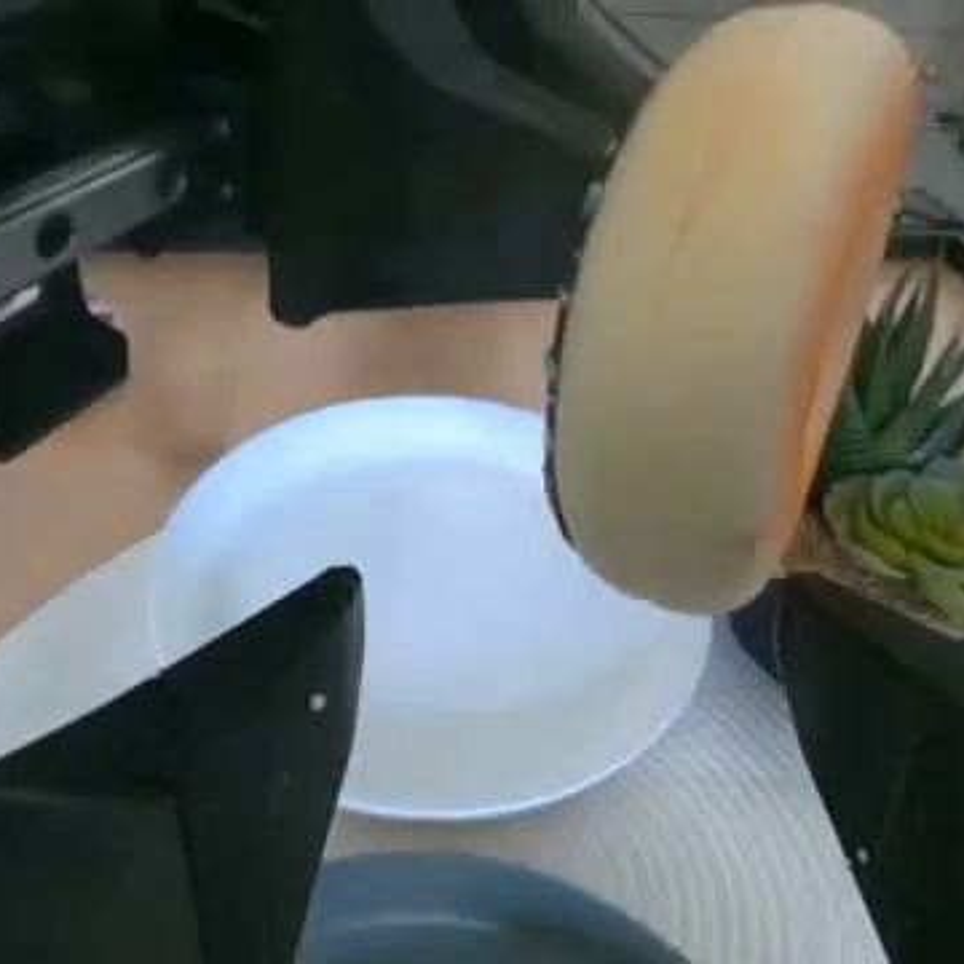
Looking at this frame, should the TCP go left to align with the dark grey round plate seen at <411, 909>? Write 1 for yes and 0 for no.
1

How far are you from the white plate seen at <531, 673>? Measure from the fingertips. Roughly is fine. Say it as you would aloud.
One hundred ninety-seven millimetres

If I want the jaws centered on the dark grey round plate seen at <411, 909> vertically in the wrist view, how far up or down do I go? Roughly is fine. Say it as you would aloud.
One hundred thirty-one millimetres down

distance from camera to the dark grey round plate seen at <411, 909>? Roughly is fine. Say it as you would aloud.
Two hundred twenty-nine millimetres

